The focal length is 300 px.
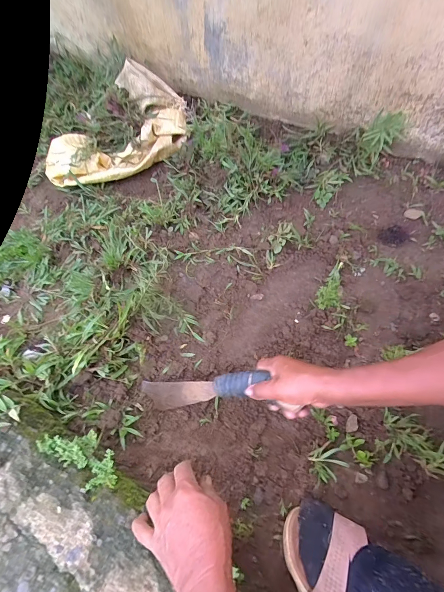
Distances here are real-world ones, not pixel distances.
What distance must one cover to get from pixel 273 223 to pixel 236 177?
5.26 inches

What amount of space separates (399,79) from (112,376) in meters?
0.805

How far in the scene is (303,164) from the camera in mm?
734

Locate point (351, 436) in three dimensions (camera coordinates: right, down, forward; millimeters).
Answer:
(210, 227, 488)

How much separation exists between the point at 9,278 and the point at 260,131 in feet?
2.250

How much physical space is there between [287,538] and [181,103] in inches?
35.52

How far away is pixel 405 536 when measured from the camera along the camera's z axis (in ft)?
1.387

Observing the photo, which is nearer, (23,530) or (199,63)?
(23,530)

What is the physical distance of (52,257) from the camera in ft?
2.163

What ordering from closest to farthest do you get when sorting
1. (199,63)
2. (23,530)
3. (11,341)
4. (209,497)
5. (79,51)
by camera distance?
(209,497) < (23,530) < (11,341) < (199,63) < (79,51)

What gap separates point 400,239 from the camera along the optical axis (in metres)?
0.657

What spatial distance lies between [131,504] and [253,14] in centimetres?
85.1

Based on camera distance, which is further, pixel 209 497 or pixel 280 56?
pixel 280 56

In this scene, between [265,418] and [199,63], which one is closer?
[265,418]

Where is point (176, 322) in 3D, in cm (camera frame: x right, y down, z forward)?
(-9.0, 5.3, 59.2)

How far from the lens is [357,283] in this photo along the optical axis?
2.051ft

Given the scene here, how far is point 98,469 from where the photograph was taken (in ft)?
1.320

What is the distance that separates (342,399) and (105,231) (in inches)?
22.02

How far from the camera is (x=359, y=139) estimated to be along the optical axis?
70.0 centimetres

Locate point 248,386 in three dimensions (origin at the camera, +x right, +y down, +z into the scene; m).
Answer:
(0.039, 0.130, 0.434)

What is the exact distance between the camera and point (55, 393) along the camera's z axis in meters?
0.514

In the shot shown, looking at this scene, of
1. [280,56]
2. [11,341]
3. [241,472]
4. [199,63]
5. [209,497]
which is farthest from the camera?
[199,63]

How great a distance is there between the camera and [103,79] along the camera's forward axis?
0.813 metres
